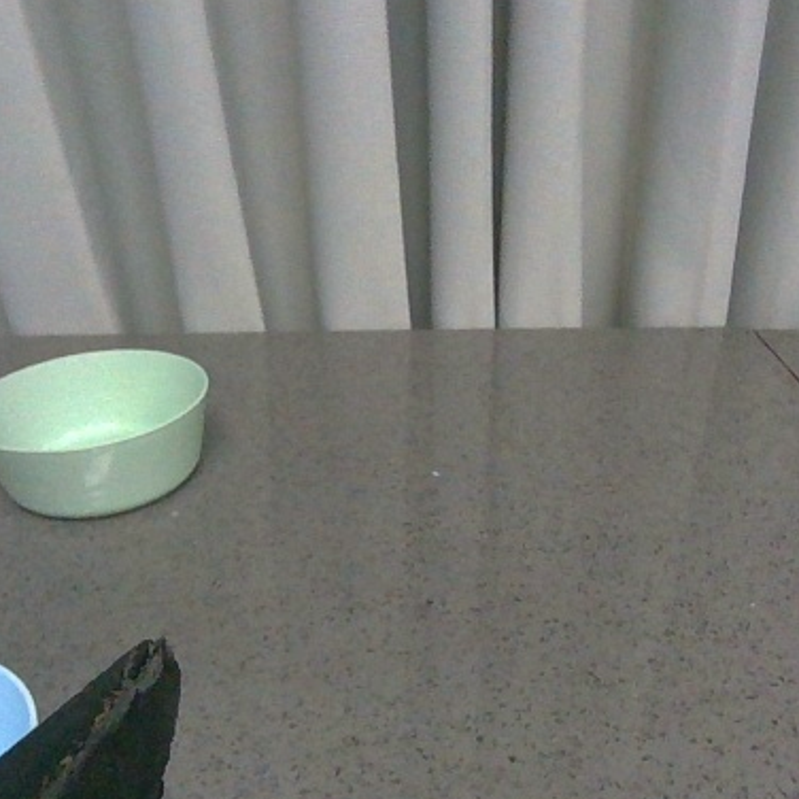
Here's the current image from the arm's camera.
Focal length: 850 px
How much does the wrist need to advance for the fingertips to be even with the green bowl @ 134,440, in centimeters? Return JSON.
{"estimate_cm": 27.0}
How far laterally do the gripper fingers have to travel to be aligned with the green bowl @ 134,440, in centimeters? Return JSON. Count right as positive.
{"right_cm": -14.4}
